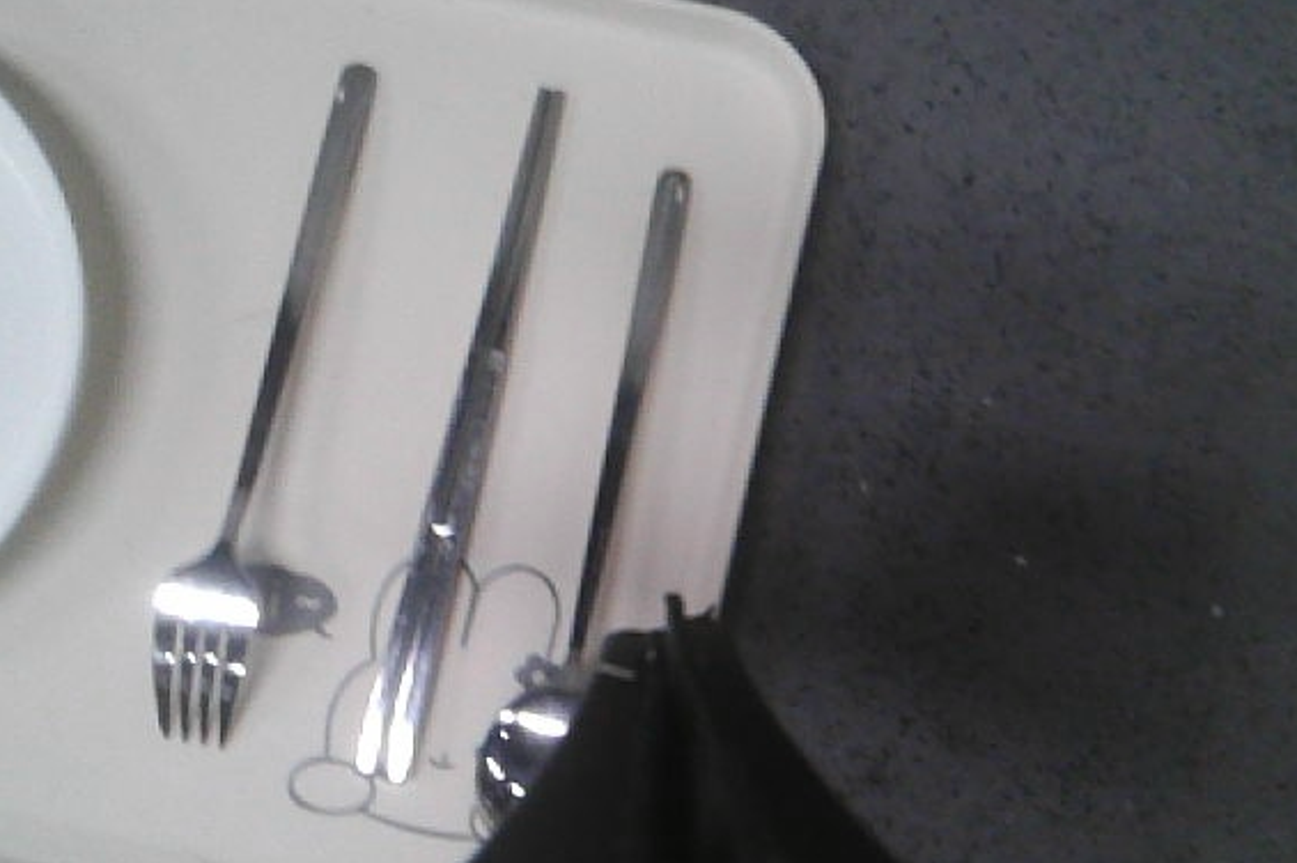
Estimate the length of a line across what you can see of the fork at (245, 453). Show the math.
True size ≈ 17.6 cm
Endpoints: (177, 727), (340, 74)
Size in the image = √((340 − 177)² + (727 − 74)²) = 673 px
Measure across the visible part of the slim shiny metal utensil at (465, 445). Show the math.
True size ≈ 18.4 cm
Endpoints: (380, 772), (559, 92)
Size in the image = √((559 − 380)² + (772 − 92)²) = 703 px
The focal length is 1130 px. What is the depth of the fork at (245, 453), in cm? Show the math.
Depth = focal length × true size / size in the image = 1130 × 17.6 / 673 = 29.6 cm
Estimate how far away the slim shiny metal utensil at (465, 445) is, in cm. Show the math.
Depth = focal length × true size / size in the image = 1130 × 18.4 / 703 = 29.6 cm
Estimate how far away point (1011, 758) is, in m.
0.292
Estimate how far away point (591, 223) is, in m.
0.305
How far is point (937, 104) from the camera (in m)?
0.313
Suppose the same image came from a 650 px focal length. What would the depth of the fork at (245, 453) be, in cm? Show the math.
Depth = focal length × true size / size in the image = 650 × 17.6 / 673 = 17.0 cm
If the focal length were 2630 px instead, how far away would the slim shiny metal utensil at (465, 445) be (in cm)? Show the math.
Depth = focal length × true size / size in the image = 2630 × 18.4 / 703 = 68.8 cm
